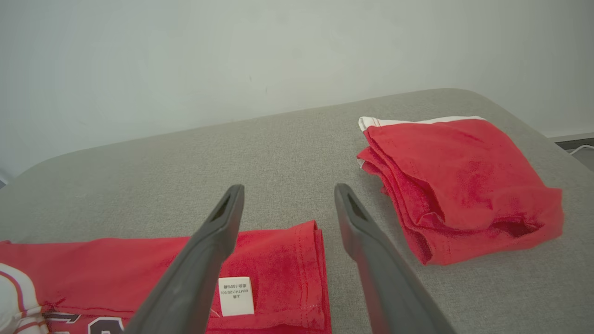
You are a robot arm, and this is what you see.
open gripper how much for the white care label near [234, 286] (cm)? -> The true width of the white care label near [234, 286] is 2.5 cm.
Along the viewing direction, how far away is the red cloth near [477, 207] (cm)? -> Seen from the camera, the red cloth near [477, 207] lies at a depth of 17.8 cm.
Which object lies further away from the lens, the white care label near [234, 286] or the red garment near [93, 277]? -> Of the two, the white care label near [234, 286] and the red garment near [93, 277], the farther is the red garment.
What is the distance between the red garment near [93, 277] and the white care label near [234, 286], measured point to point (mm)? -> The real-world distance between the red garment near [93, 277] and the white care label near [234, 286] is approximately 165 mm.
